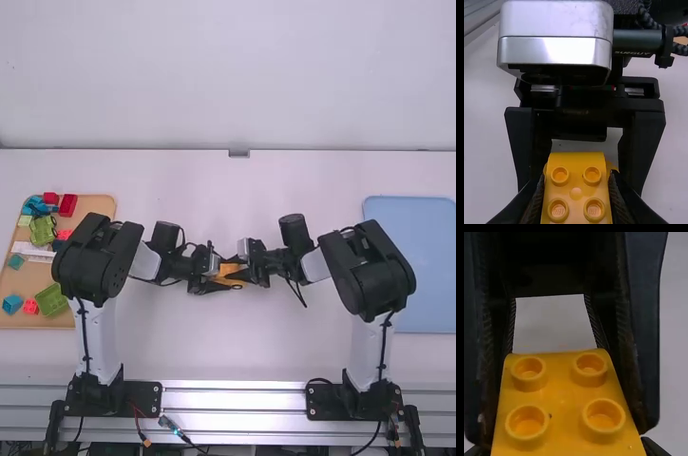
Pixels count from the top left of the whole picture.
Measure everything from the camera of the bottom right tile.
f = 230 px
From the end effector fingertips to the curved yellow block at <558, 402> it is 4.5 cm.
